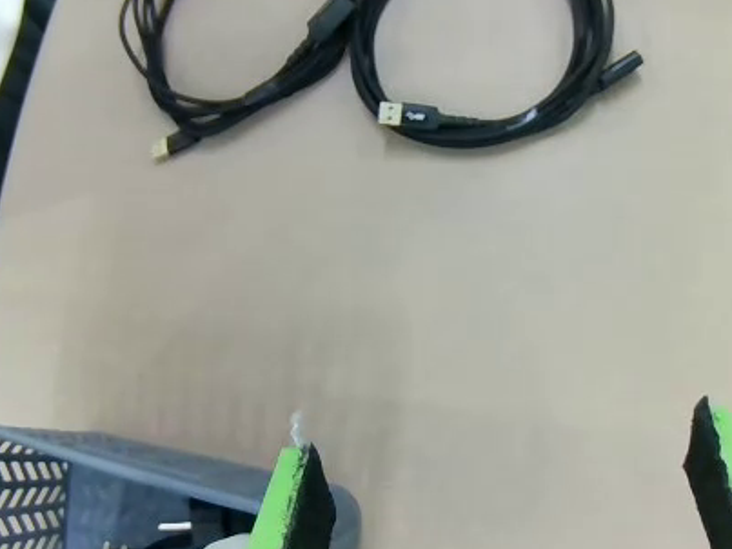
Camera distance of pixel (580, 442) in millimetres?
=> approx. 335 millimeters
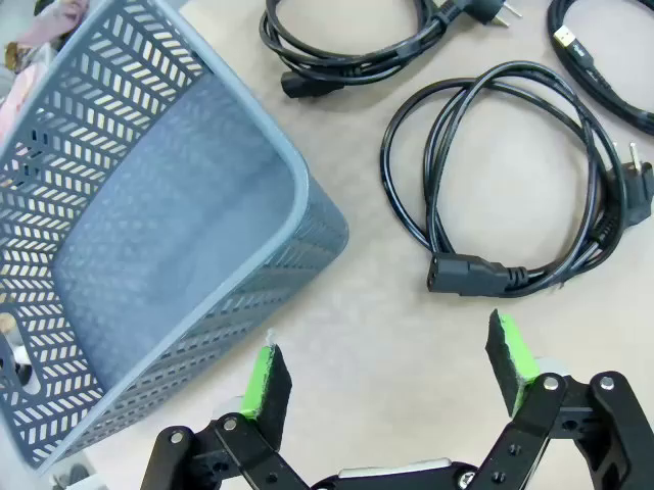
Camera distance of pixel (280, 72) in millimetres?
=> approx. 275 millimeters
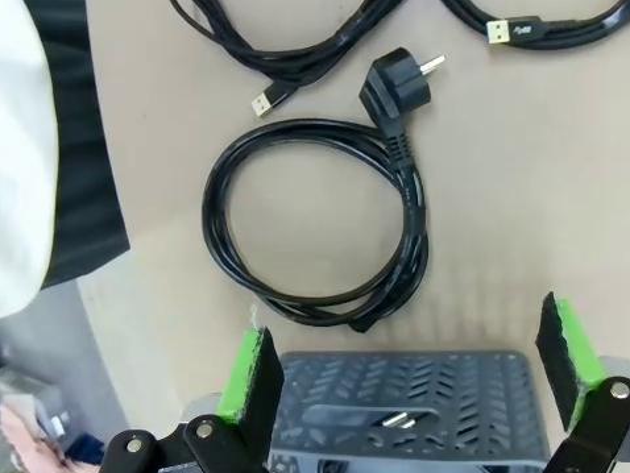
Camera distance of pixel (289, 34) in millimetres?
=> approx. 300 millimeters
